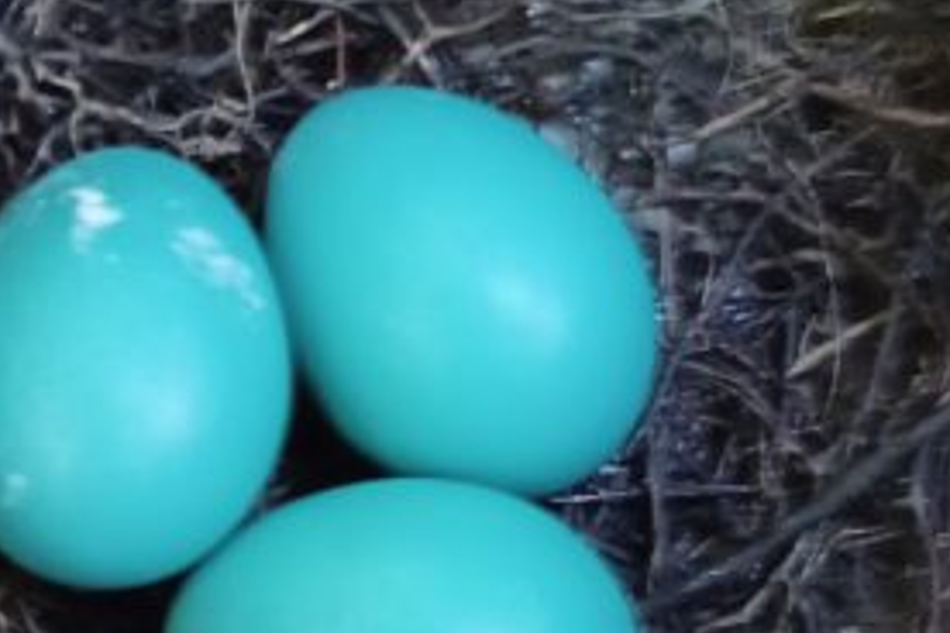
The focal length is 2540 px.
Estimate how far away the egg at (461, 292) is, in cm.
13.7
